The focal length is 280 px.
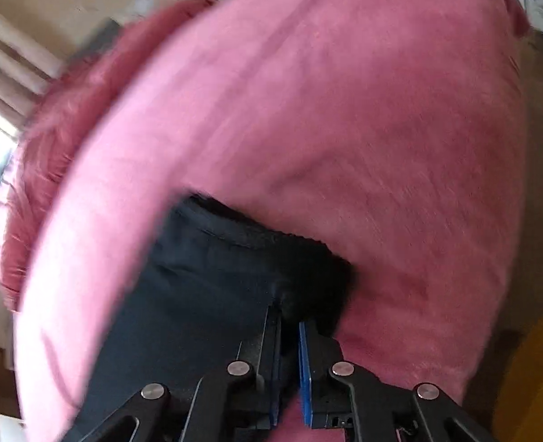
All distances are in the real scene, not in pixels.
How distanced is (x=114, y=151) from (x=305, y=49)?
1.315ft

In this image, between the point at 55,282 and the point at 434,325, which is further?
the point at 55,282

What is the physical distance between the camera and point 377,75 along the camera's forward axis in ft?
0.570

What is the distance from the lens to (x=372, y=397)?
2.24 inches

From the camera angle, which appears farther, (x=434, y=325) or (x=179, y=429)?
(x=434, y=325)

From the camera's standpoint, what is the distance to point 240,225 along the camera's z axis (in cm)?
15.8

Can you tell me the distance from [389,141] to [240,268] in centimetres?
11.1

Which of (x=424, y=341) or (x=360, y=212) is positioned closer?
(x=424, y=341)

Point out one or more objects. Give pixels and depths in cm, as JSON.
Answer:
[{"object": "pants", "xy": [217, 278], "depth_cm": 15.4}]

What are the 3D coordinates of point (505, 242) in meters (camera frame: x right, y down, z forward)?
(0.107, 0.008, 0.094)

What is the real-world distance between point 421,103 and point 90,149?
86.9 cm

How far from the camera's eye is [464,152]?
12.1 centimetres

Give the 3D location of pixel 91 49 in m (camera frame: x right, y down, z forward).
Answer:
(-1.324, -1.269, 1.412)

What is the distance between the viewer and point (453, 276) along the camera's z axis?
4.02 inches

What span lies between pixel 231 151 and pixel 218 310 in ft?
0.416

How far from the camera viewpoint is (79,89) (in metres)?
0.929

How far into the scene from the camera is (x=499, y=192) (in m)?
0.103

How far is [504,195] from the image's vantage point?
10.1 centimetres
